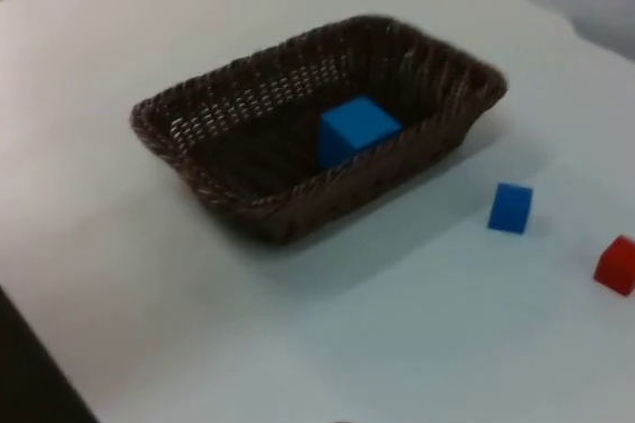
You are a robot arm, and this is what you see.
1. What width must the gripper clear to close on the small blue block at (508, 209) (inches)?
1.2 in
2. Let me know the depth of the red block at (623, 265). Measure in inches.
19.9 in
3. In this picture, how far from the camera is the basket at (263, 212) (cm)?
48.2 cm
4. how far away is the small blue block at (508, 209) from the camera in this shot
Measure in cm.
55.1 cm
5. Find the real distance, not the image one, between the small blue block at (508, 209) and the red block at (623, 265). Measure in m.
0.098 m
